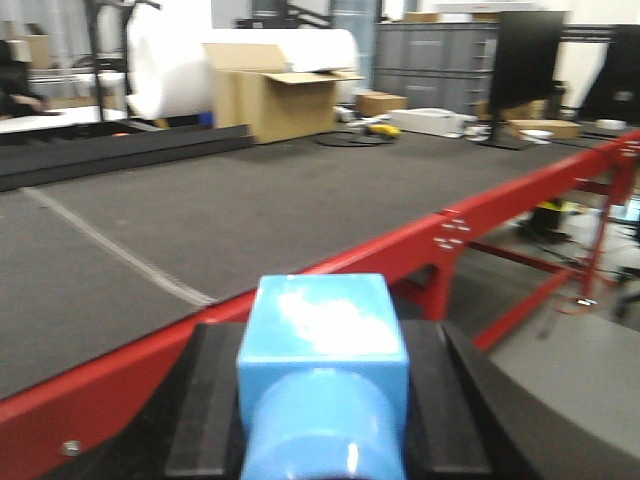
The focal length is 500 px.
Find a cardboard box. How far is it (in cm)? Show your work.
Location: (372, 104)
Endpoints: (356, 104), (406, 104)
Size in the image = 406 − 356 = 50 px
True size ≈ 22.7 cm
Depth = focal length × true size ÷ size in the image = 500 × 22.7 ÷ 50 = 227.0 cm
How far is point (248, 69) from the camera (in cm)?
188.1
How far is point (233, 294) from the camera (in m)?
0.769
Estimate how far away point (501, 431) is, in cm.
7.7
